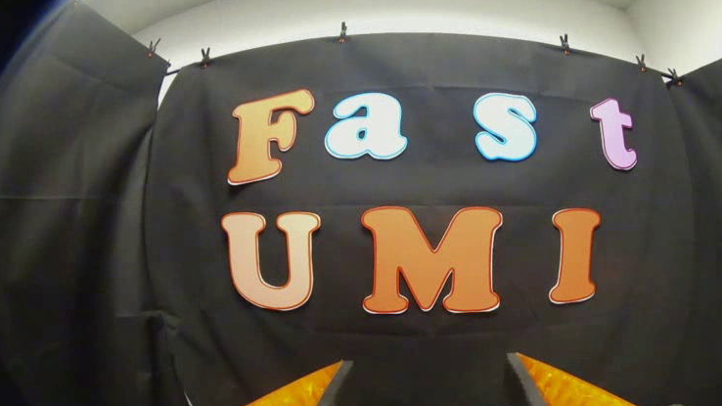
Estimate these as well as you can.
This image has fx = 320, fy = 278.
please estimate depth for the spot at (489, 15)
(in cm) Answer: Roughly 117.0 centimetres.
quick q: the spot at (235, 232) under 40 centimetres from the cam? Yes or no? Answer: no
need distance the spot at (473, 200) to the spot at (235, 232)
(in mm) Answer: About 768 millimetres, straight-line.
